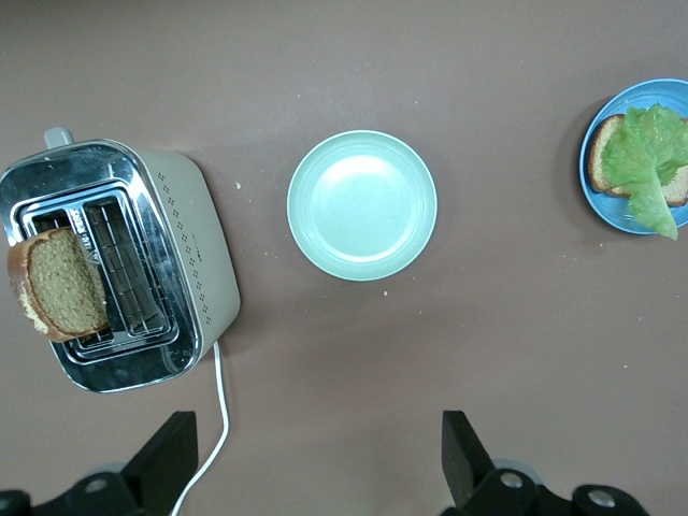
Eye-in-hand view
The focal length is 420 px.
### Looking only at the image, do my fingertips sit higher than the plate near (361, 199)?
No.

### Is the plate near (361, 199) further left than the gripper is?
No.

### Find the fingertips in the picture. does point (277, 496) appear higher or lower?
Lower.

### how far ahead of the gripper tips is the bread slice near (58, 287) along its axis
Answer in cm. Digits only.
22.2

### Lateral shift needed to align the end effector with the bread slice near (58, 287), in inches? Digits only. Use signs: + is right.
-10.2

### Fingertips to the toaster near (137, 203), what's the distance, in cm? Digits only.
32.0

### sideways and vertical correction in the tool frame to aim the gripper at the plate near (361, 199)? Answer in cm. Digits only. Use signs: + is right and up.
2.9, 11.2

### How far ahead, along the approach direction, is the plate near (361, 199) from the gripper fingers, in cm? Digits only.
41.2

